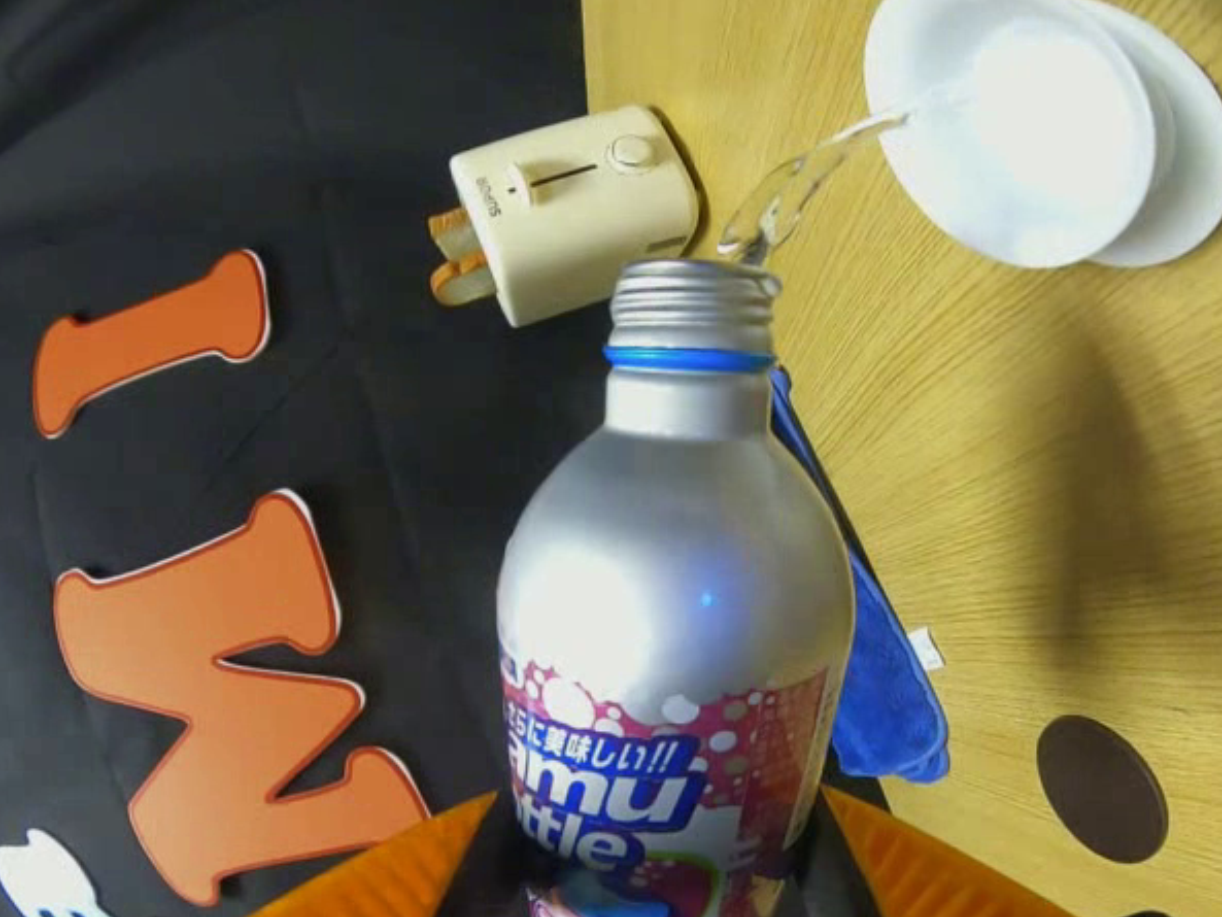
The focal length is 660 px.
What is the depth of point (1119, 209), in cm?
9.2
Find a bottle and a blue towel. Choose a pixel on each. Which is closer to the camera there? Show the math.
Bottle: at (674, 592), depth ≈ 8.8 cm
Blue towel: at (911, 757), depth ≈ 40.3 cm
Compare the depths: 8.8 < 40.3
Answer: bottle
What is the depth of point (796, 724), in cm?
9.8
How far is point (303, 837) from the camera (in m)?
0.445
